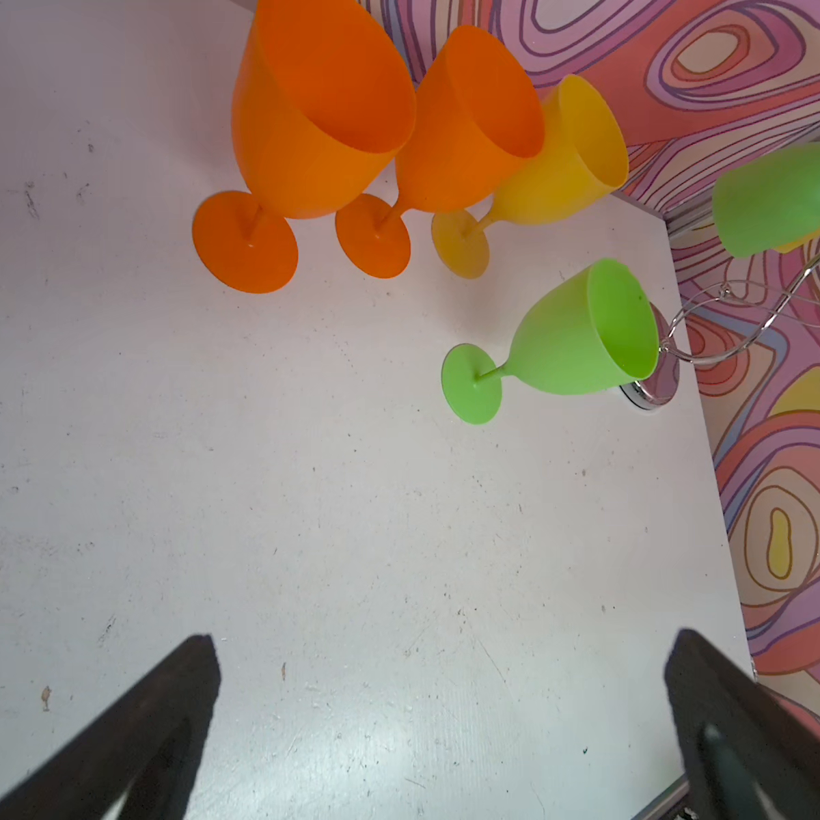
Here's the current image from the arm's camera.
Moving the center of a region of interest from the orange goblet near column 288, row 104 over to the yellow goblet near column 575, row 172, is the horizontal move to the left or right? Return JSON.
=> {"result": "right"}
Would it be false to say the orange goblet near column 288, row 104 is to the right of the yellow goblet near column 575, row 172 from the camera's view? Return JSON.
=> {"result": "yes"}
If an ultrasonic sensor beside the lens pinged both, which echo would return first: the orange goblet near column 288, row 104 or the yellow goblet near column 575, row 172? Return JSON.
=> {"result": "the orange goblet"}
